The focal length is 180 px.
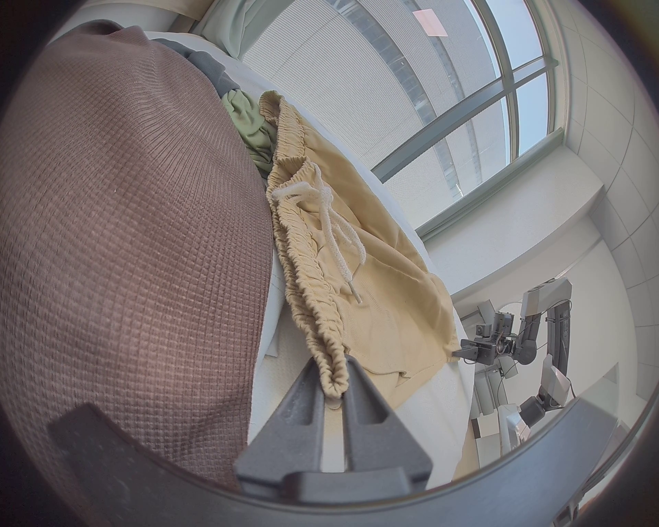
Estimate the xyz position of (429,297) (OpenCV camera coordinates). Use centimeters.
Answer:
(15.9, 5.3, 25.6)

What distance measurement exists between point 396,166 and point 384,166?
0.344 ft

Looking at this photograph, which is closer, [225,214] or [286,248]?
[225,214]

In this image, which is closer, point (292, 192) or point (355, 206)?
point (292, 192)

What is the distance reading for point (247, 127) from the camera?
135 millimetres

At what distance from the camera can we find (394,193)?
1.537 meters

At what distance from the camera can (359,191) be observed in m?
0.189

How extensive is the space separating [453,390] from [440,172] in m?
1.775

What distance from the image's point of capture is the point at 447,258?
1.804 meters

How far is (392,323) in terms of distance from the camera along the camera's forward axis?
18.9cm

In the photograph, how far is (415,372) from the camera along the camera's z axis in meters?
0.184

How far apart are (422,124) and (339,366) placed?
1680mm

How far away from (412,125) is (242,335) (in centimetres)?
163.7

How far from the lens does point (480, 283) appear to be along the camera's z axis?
164.2 centimetres

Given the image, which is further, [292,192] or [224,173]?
[292,192]

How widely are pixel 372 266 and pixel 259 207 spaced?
149 mm

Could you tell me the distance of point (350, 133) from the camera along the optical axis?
3.519 feet

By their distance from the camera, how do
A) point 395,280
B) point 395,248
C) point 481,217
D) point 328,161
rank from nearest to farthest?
point 328,161 → point 395,280 → point 395,248 → point 481,217

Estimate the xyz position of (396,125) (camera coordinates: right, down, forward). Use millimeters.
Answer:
(500, -1035, 1063)

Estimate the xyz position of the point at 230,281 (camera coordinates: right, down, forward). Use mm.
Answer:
(-40, 7, 67)

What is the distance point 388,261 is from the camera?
0.221 meters

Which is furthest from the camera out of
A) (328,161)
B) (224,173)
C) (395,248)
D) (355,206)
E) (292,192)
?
(395,248)

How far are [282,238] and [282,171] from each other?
77 mm
